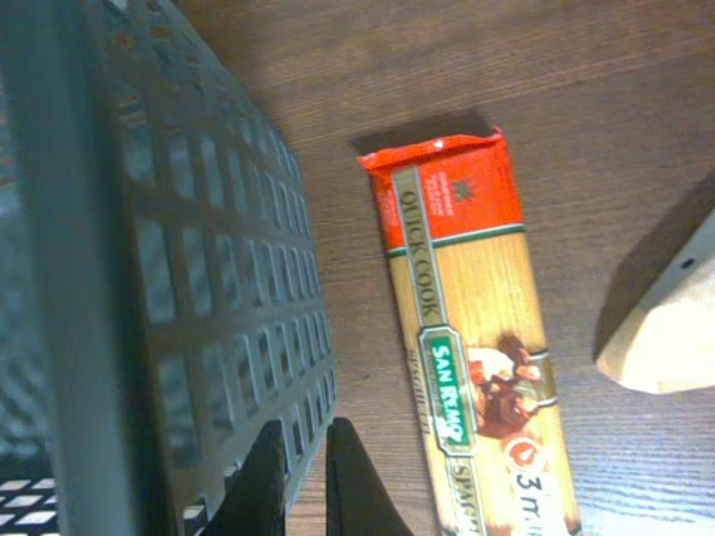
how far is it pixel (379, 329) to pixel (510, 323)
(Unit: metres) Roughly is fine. 0.09 m
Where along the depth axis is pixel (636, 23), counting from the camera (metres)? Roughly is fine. 0.31 m
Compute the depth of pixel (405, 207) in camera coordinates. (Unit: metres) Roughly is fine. 0.31 m
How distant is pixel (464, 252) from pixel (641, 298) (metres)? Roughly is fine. 0.11 m
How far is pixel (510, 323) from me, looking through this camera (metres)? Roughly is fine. 0.29 m
